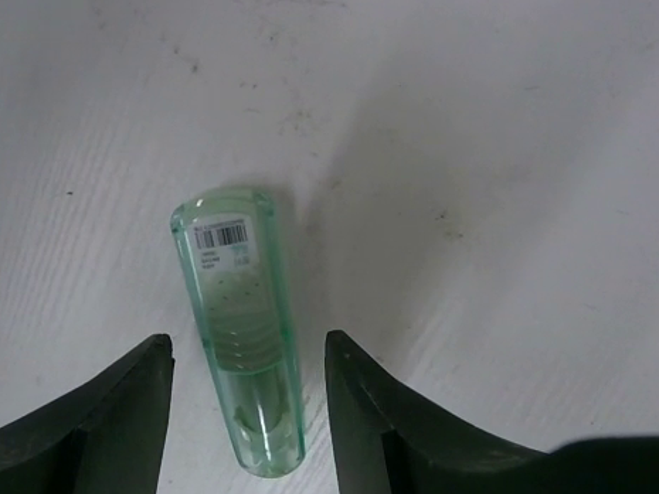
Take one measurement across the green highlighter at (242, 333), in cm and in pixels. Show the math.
True size ≈ 2.4 cm
Edges: (202, 340), (290, 326)
Size in pixels = √((290 - 202)² + (340 - 326)²) = 89 px
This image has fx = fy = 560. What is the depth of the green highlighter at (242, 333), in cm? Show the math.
Distance from the camera = focal length · true size / size in pixels = 560 · 2.4 / 89 = 15.1 cm
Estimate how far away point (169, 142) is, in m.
0.151
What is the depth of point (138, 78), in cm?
14.7
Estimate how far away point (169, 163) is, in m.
0.152
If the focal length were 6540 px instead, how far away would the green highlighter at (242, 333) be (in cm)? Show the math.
Distance from the camera = focal length · true size / size in pixels = 6540 · 2.4 / 89 = 176.4 cm
